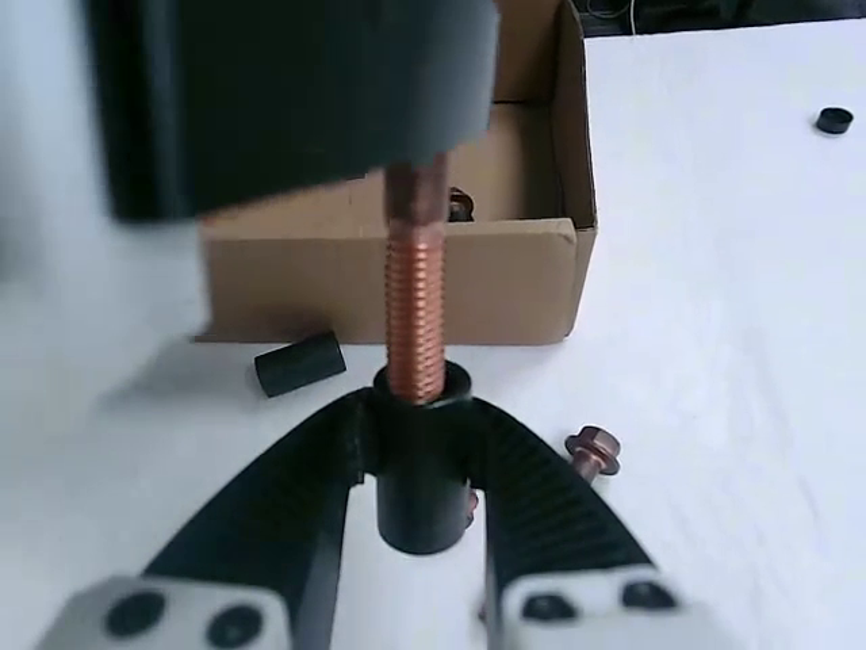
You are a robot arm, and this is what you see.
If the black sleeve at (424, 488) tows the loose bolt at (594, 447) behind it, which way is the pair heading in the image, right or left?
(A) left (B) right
A
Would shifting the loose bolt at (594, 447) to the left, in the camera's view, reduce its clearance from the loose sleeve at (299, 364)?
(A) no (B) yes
B
